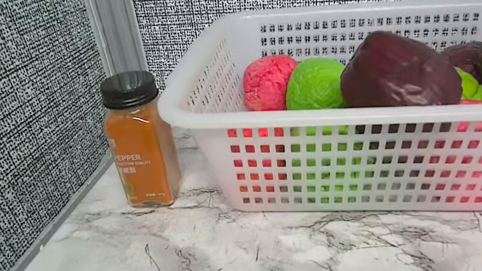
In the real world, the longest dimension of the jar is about 0.108m.
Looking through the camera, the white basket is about 0.250m away.
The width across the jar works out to 0.048m.
